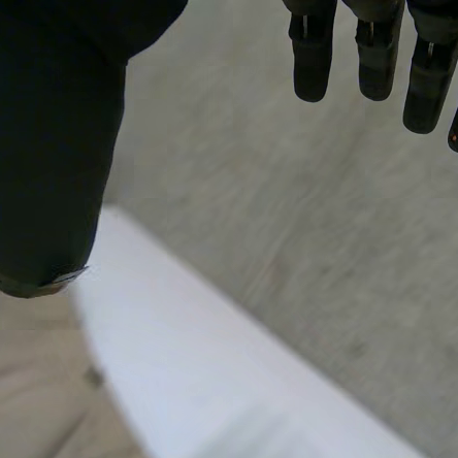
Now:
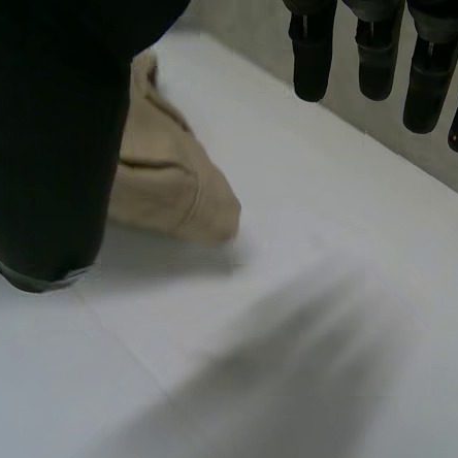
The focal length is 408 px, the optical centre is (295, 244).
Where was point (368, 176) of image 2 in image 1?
[267, 382]
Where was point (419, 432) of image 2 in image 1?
out of view
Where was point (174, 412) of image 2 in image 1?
out of view
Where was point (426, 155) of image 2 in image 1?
[322, 350]
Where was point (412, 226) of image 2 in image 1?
[307, 445]
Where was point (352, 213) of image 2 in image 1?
[249, 437]
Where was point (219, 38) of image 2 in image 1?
[134, 210]
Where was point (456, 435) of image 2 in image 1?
out of view
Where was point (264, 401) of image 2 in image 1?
out of view
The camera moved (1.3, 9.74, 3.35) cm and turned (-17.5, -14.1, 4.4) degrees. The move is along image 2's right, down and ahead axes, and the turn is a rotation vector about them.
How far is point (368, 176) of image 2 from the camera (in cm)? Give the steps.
Same point in image 1: (267, 382)
Lens distortion: small
Corrected for the turn = (267, 382) rotated by (17.5, 14.1, -4.4) degrees = (373, 251)
Shift in y = 251 - 176 = 75 px
Pixels from centre = 251 - 244 = 7 px
Depth = (focal length * move down - pixels from centre * move ahead) / shift = (408 * 9.74 - 7 * 3.35) / 75 = (3973.92 - 23.45) / 75 = 3950.47 / 75 = 52.7 cm
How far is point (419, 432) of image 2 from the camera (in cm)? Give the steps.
Same point in image 1: out of view, so can't triangulate
Depth: about 24.3 cm
